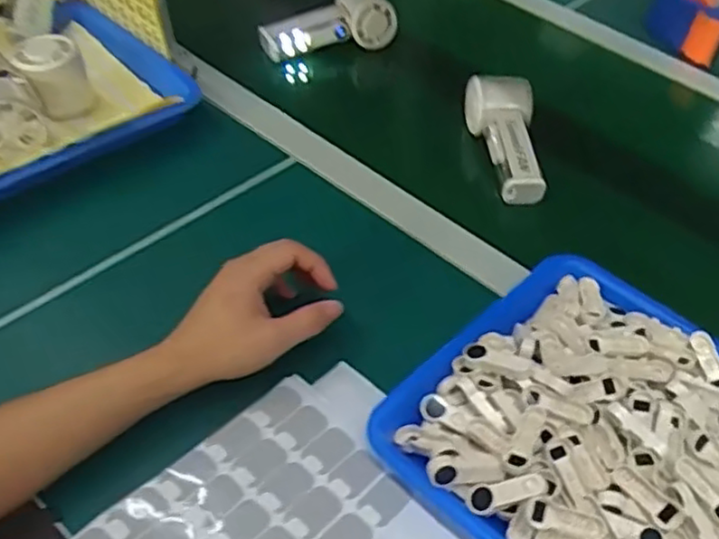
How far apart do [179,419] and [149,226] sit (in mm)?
217

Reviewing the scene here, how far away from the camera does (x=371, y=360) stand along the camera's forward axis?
591 millimetres

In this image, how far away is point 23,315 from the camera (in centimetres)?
57.3

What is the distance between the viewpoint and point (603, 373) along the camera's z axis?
18.30 inches

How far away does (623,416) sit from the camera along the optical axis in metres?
0.435

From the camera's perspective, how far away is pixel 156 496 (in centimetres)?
45.0

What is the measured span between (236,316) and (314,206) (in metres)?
0.211

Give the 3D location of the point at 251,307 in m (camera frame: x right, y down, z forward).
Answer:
(-0.073, 0.028, 0.484)

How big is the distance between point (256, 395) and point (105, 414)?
0.098 metres

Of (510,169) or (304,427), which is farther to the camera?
(510,169)

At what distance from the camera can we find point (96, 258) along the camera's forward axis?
23.95 inches

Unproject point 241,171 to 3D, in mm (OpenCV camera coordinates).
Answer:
(-110, -92, 685)

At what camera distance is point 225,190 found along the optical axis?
668 mm

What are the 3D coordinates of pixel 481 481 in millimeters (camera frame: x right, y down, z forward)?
(78, 136, 419)

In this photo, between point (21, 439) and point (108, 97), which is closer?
point (21, 439)

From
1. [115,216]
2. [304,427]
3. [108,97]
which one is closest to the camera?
[304,427]

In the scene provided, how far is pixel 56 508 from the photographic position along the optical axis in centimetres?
44.9

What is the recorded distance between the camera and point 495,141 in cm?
68.6

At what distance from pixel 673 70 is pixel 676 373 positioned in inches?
19.32

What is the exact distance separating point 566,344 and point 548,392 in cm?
6.0

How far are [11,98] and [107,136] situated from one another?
0.273 feet

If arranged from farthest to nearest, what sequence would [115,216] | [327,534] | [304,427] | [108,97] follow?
[108,97], [115,216], [304,427], [327,534]

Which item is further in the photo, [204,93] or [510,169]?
[204,93]
